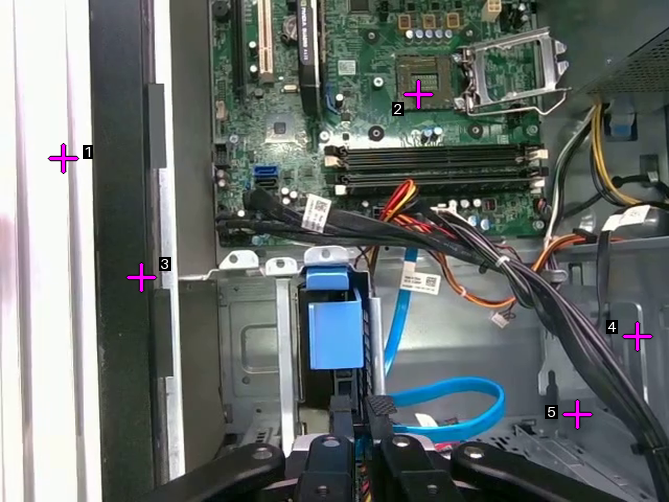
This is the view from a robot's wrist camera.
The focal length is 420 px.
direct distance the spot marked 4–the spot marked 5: 8.9 centimeters
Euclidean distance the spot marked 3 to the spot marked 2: 24.6 centimeters
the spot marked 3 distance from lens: 14.5 centimeters
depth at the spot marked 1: 32.0 centimeters
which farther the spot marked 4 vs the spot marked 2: the spot marked 2
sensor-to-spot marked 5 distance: 28.6 centimeters
